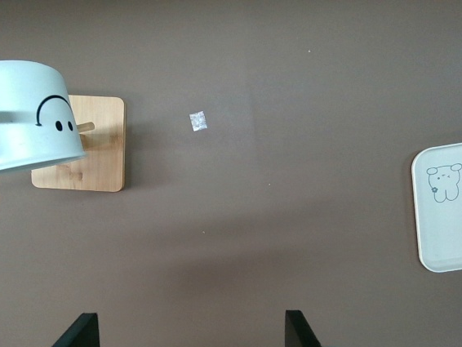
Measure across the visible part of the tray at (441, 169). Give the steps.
Actual size ≈ 21.8 cm
Opposite edges: (442, 146), (442, 271)
Size in pixels = 271 − 146 = 125 px
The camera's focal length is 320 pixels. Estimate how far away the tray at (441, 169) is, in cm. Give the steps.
Distance from the camera = focal length × actual size / size in pixels = 320 × 21.8 / 125 = 55.8 cm
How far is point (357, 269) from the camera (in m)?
0.561
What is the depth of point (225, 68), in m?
0.529
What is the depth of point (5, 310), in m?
0.589
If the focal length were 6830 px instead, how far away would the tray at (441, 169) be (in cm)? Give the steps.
Distance from the camera = focal length × actual size / size in pixels = 6830 × 21.8 / 125 = 1191.2 cm
